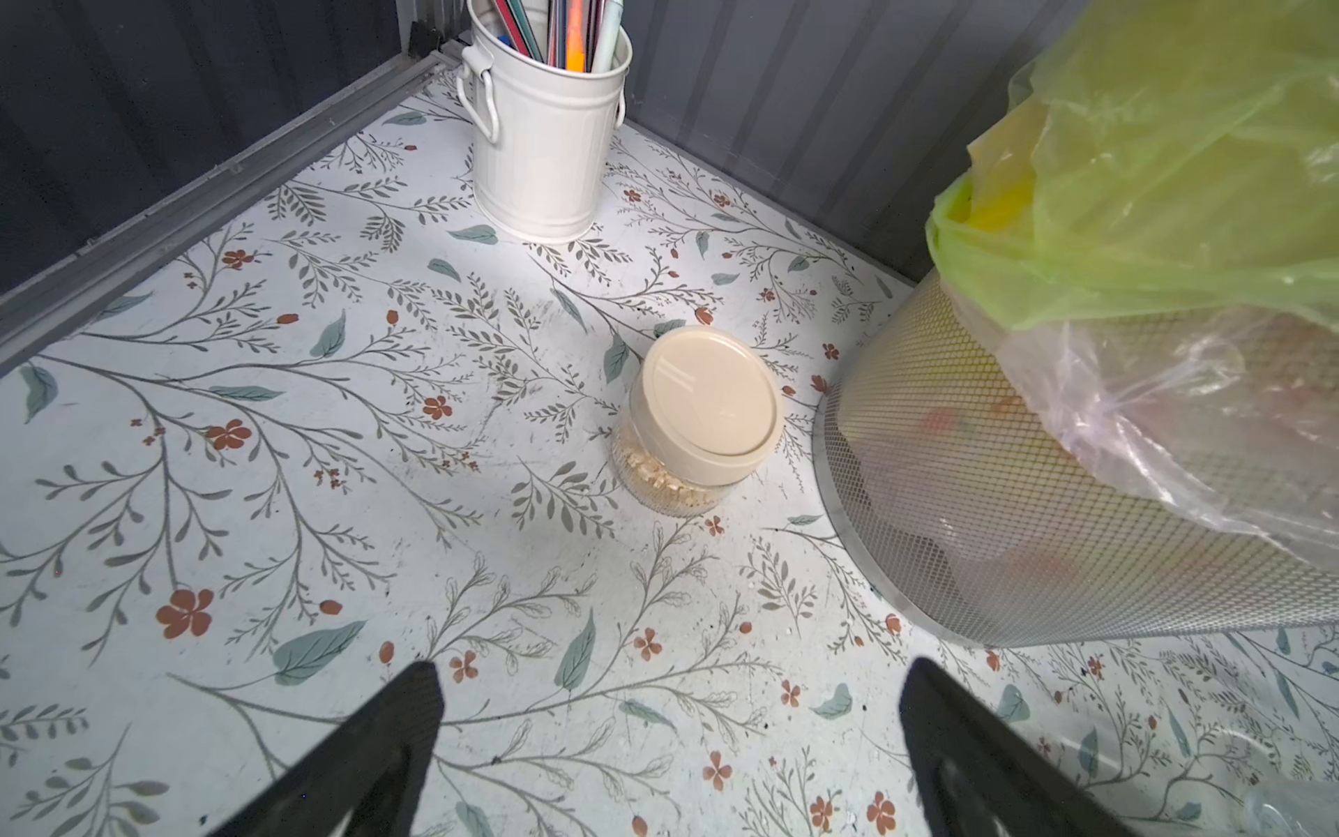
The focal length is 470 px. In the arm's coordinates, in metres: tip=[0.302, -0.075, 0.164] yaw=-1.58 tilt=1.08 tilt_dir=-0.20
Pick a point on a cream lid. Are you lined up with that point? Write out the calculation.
Cream lid: at (706, 394)
Spot straight below the gripper: (559, 719)
Gap right in the picture ≈ 0.045 m
Gap up in the picture ≈ 0.128 m
Picture right, in the arm's axes = (cos(yaw), sin(yaw)) = (cos(-1.58), sin(-1.58)) = (-0.009, -1.000)
Picture up, in the arm's axes = (-sin(yaw), cos(yaw)) = (1.000, -0.009)
Move = gap right · picture right + gap up · picture up = 0.045 · (-0.009, -1.000) + 0.128 · (1.000, -0.009) = (0.128, -0.046) m
Target = tip + move = (0.302, -0.075) + (0.128, -0.046) = (0.430, -0.121) m
Distance to move = √(0.128² + (-0.046)²) = 0.136 m
Lined up (within 0.02 m)? 0.136 ≥ 0.02, so no
